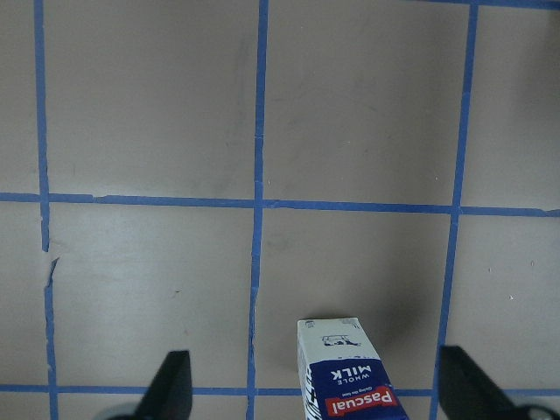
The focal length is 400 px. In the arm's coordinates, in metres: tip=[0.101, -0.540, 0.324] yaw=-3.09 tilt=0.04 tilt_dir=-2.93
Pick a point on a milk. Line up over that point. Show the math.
Milk: pixel (350, 376)
Spot straight below the gripper: (283, 235)
Offset right in the image ≈ 0.055 m
Offset up in the image ≈ -0.112 m
Image right, in the arm's axes = (cos(yaw), sin(yaw)) = (cos(-3.09), sin(-3.09)) = (-0.999, -0.052)
Image up, in the arm's axes = (-sin(yaw), cos(yaw)) = (0.052, -0.999)
Move = offset right · image right + offset up · image up = 0.055 · (-0.999, -0.052) + (-0.112) · (0.052, -0.999) = (-0.061, 0.109) m
New position = tip + move = (0.101, -0.540) + (-0.061, 0.109) = (0.040, -0.431) m
Length of the move = √((-0.061)² + 0.109²) = 0.125 m
Already lined up (within 0.02 m)? 0.125 ≥ 0.02, so no
